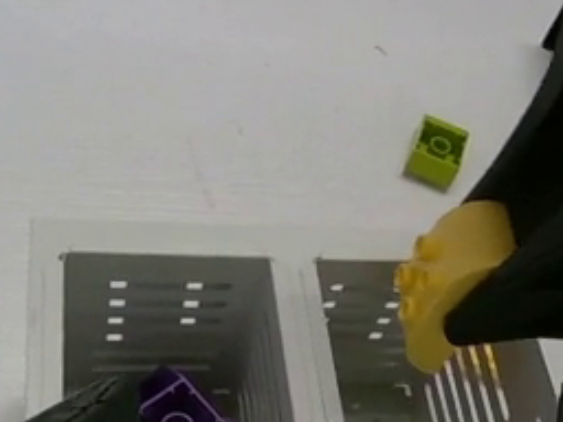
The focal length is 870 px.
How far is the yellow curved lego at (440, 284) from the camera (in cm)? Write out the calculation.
Physical span ≈ 5.7 cm
Edges: (406, 343), (488, 203)
Span in pixels = √((488 - 406)² + (343 - 203)²) = 162 px
Depth = focal length · physical span / span in pixels = 870 · 5.7 / 162 = 30.6 cm
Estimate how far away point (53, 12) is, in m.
0.543
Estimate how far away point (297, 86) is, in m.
0.570
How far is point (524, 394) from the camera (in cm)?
33.1
